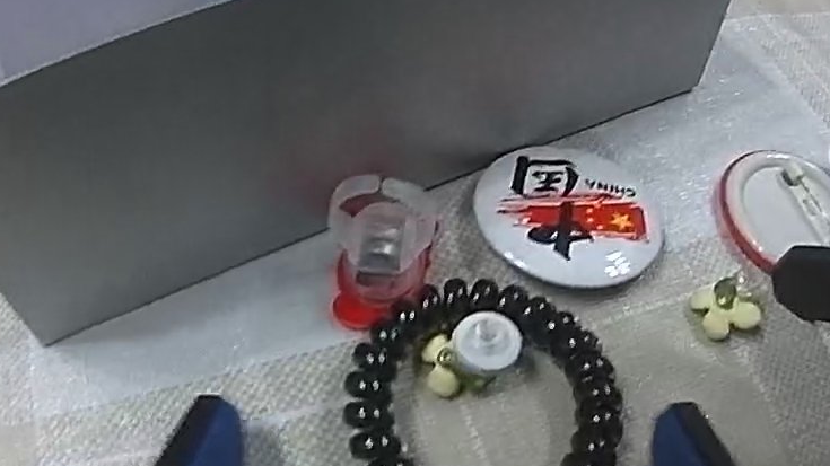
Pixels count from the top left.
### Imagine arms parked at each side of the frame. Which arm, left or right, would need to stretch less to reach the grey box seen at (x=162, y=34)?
Left.

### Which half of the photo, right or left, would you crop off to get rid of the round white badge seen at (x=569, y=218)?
Right.

